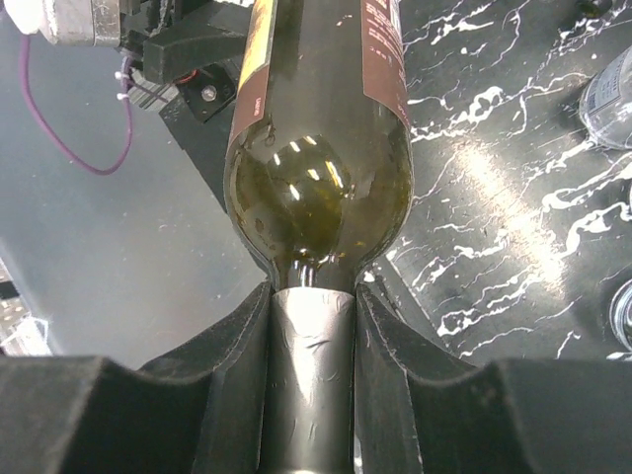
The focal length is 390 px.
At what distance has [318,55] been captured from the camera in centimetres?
14.0

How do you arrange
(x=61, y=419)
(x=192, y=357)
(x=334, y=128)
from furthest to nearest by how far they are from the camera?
(x=334, y=128), (x=192, y=357), (x=61, y=419)

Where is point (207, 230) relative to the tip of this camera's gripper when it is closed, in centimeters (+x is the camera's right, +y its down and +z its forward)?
(-14.4, -3.4, 37.1)

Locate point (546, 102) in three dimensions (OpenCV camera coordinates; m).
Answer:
(0.243, -0.146, 0.404)

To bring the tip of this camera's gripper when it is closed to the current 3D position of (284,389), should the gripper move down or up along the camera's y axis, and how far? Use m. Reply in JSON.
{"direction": "down", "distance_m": 0.025}

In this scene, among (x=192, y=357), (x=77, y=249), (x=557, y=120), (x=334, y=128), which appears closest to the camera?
(x=192, y=357)

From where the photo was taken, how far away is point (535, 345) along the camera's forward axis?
1.386 ft

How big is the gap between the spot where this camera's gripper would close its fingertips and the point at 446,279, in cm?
33.1

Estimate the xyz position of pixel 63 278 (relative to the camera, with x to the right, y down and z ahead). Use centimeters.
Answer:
(-39.2, 5.9, 59.5)

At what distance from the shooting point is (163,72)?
0.20 metres

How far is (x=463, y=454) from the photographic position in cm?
4.8

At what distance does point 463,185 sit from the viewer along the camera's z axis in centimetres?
43.1

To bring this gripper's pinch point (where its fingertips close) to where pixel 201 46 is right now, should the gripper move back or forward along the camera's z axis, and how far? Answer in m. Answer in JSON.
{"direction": "forward", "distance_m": 0.061}

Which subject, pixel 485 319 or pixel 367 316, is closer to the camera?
pixel 367 316

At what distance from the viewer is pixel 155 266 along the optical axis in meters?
0.55

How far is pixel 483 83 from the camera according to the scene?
0.42 metres

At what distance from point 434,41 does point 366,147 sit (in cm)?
37.0

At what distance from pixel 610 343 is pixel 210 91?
21.46 inches

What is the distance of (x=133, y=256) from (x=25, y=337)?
0.26 metres

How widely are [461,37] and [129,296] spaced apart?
1.797ft

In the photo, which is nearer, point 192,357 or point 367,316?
point 192,357

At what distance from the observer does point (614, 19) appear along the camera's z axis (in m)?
0.38

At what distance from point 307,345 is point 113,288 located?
0.54m

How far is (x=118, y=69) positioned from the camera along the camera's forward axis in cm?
54.0

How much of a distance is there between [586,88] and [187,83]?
1.512ft

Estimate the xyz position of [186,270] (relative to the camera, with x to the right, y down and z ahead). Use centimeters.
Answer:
(-18.0, 4.0, 53.4)

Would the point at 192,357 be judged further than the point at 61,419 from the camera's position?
Yes
